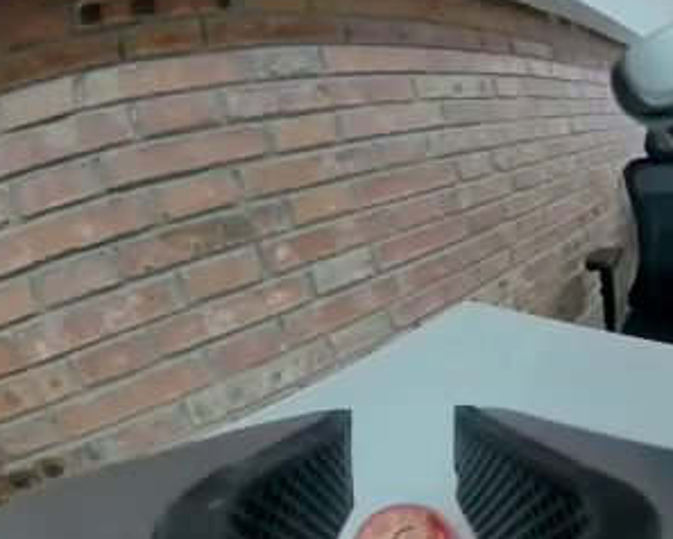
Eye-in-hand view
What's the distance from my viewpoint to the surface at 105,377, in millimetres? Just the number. 433
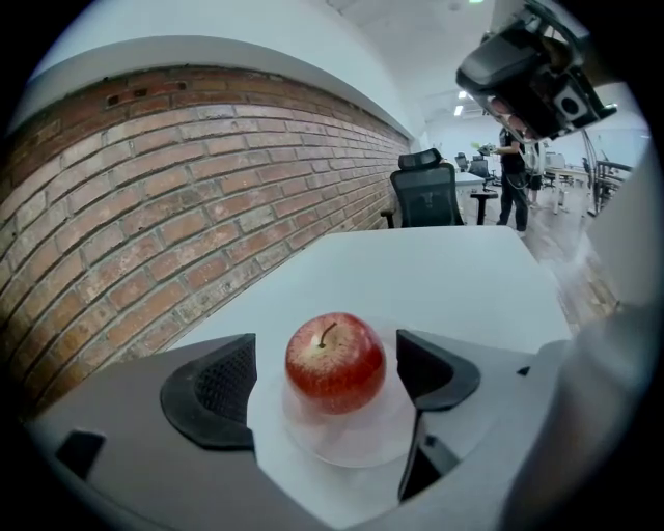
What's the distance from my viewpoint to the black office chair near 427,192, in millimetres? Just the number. 1037
